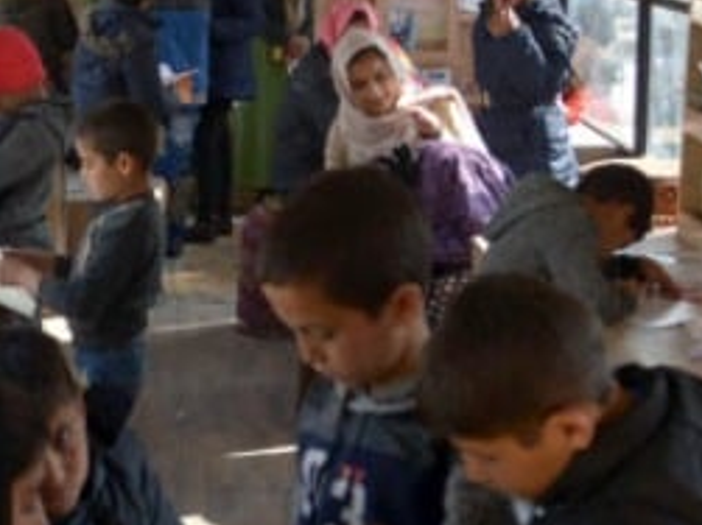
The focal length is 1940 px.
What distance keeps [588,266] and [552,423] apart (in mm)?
2458

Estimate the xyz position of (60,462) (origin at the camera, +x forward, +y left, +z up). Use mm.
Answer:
(2349, 355, -245)

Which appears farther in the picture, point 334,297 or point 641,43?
point 641,43

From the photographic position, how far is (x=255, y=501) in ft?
18.3

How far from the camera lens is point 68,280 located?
174 inches

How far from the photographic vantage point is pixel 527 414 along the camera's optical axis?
1.94 m

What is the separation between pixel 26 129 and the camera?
5786mm

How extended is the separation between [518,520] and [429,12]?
25.3 feet

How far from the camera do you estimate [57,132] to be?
5920 millimetres

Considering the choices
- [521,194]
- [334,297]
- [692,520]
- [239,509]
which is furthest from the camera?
[239,509]

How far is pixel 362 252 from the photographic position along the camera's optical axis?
7.96 feet

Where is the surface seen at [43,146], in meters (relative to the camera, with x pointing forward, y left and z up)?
(5.79, 0.92, 0.35)

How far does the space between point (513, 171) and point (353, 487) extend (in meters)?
4.94

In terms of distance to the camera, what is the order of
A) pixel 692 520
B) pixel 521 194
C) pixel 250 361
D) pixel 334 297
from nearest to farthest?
pixel 692 520, pixel 334 297, pixel 521 194, pixel 250 361

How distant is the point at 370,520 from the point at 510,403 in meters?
0.55

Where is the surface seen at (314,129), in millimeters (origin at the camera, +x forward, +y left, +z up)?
(6855, 129, 465)

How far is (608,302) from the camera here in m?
4.64

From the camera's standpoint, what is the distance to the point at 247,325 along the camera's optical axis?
754cm

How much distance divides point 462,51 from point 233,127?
3.93 feet

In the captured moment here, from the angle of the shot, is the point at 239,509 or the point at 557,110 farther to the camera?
the point at 557,110

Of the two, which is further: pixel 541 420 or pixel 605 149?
pixel 605 149

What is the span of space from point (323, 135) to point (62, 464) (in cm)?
456

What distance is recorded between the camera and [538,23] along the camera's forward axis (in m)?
7.37
